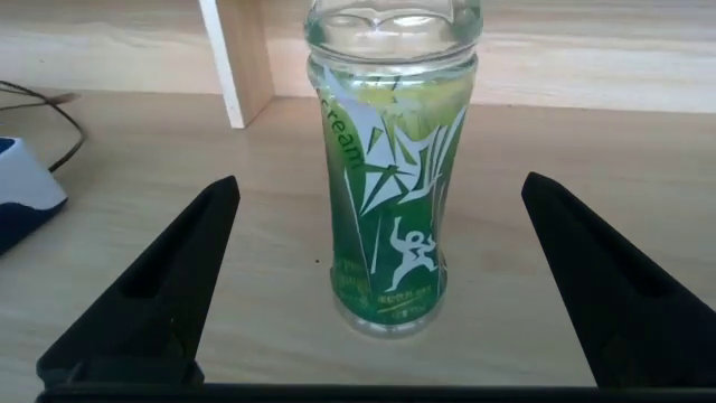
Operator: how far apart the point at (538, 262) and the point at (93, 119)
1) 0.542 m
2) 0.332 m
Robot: 1)
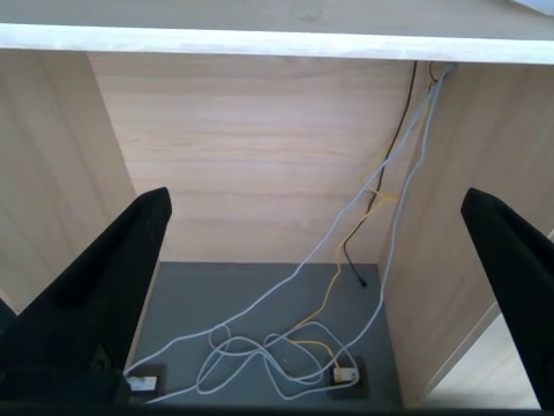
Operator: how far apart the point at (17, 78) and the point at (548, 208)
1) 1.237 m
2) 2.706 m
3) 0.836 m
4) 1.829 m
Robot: 3)
